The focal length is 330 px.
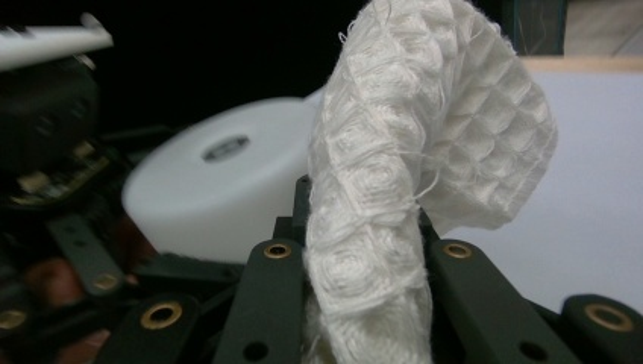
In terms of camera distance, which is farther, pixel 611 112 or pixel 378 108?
pixel 611 112

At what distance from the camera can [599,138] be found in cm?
25.6

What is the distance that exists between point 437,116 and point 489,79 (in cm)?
3.0

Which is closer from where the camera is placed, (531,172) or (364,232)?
(364,232)

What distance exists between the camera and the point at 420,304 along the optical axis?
6.3 cm

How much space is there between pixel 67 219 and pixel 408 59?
0.480 feet

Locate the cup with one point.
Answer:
(220, 188)

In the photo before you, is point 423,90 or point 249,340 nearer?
point 249,340

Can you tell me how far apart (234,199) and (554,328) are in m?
0.104

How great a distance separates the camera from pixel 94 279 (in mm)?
121

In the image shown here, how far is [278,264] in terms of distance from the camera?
0.228 feet

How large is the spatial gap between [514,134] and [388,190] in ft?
0.222

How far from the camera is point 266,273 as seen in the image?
6.7 cm

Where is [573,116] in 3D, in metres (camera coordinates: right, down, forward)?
(0.224, -0.058, 0.289)

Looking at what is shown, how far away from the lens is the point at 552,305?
0.168 metres

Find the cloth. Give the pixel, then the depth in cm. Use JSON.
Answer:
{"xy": [395, 197], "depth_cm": 6.5}

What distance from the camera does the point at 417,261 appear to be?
6.5 centimetres

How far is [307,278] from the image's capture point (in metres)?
0.070

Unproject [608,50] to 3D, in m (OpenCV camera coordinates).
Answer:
(1.593, -0.723, 1.813)
